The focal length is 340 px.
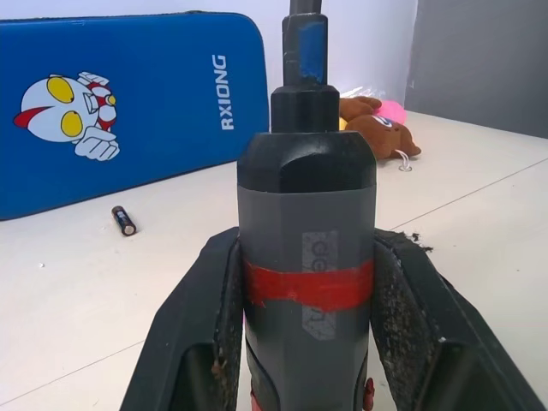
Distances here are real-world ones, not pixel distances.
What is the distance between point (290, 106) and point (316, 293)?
0.141 feet

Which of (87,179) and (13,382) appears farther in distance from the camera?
(87,179)

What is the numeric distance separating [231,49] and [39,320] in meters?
0.343

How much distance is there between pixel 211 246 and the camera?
0.083 meters

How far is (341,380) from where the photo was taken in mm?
82

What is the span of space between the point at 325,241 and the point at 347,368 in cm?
3.4

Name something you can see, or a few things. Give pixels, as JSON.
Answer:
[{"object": "red band", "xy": [307, 286]}]

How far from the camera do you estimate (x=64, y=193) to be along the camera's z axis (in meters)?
0.369

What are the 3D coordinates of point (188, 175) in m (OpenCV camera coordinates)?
(-0.111, -0.042, 0.443)

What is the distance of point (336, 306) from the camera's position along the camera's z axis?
0.251 ft

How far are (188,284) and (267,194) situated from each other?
0.083 ft

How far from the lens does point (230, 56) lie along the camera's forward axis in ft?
1.351

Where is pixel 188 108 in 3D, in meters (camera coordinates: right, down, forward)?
(-0.103, -0.120, 0.409)

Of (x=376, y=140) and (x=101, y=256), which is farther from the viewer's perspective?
(x=376, y=140)

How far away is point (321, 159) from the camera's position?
7.2 centimetres

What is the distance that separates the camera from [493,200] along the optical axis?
0.349 metres

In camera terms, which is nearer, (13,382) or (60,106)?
(13,382)

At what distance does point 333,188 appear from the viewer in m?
0.073
